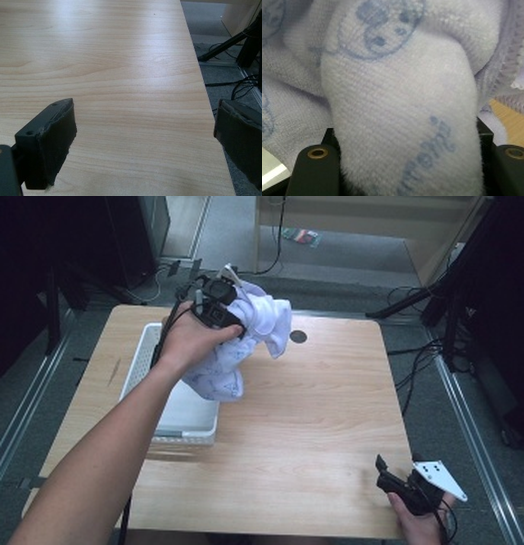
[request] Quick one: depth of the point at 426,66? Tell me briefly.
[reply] Maybe 74 mm.
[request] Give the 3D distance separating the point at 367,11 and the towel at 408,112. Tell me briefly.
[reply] Somewhere around 33 mm.
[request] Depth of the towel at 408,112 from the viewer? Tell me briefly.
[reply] About 70 mm.
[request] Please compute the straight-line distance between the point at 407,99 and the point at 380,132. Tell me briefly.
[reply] Close to 12 mm.
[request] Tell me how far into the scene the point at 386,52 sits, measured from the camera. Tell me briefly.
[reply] The point at 386,52 sits about 74 mm away.
